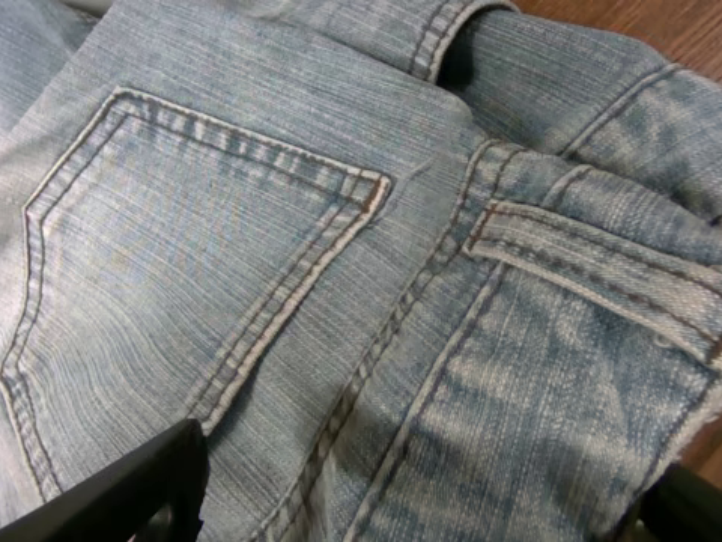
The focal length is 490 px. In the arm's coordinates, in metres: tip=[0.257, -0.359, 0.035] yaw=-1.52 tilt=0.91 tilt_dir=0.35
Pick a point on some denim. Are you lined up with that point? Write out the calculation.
Denim: pixel (381, 232)
Spot straight below the gripper: (413, 448)
Offset right in the image ≈ -0.010 m
Offset up in the image ≈ 0.056 m
Image right, in the arm's axes = (cos(yaw), sin(yaw)) = (cos(-1.52), sin(-1.52)) = (0.051, -0.999)
Image up, in the arm's axes = (-sin(yaw), cos(yaw)) = (0.999, 0.051)
Move = offset right × image right + offset up × image up = -0.010 × (0.051, -0.999) + 0.056 × (0.999, 0.051) = (0.055, 0.013) m
New position = tip + move = (0.257, -0.359) + (0.055, 0.013) = (0.312, -0.346) m
Distance to move = √(0.055² + 0.013²) = 0.057 m
Lined up (within 0.02 m)? 0.057 ≥ 0.02, so no
